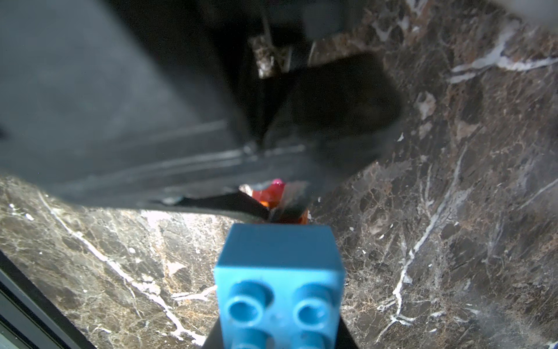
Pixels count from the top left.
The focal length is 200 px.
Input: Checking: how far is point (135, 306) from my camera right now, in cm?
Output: 19.3 cm
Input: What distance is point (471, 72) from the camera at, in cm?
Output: 11.9 cm
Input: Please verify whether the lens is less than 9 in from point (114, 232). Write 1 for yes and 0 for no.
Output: 1
